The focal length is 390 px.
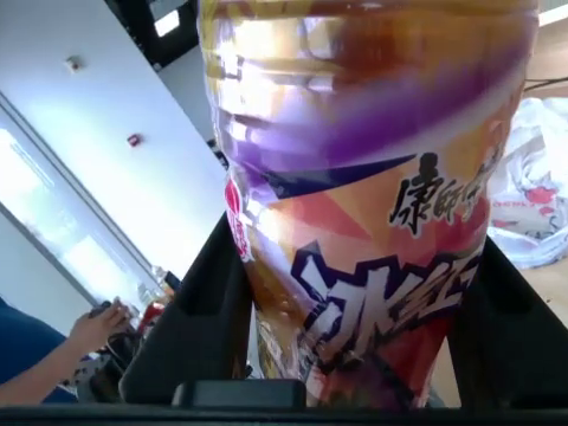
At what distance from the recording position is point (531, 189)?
50.6 cm

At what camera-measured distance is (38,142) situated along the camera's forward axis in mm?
3756

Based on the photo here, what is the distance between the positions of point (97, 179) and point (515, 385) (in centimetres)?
432.9

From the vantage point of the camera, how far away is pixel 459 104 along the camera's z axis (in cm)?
5.9

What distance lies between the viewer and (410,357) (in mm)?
87

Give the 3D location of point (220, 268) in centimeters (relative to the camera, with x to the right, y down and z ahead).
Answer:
(-1.5, 1.3, 9.3)

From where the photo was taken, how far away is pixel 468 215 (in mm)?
71

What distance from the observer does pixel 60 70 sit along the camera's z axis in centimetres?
376.4

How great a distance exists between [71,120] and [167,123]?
0.88m

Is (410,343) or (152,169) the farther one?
(152,169)

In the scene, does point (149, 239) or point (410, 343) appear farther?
point (149, 239)

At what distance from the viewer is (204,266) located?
0.09m

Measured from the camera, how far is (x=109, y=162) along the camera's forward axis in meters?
3.98

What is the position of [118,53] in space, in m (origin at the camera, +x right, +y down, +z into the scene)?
(-1.551, -1.512, 3.782)

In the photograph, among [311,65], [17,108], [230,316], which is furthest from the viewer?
[17,108]

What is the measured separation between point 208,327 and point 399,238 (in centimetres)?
4.1

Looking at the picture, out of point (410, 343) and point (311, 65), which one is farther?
point (410, 343)

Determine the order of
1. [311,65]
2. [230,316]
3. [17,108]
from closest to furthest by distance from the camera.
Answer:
[311,65]
[230,316]
[17,108]

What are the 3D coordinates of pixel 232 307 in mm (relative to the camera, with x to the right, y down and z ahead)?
(-10, 20, 82)

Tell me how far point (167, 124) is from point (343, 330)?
4165 millimetres

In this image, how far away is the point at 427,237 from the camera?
0.07 meters

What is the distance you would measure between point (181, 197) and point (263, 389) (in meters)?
4.13
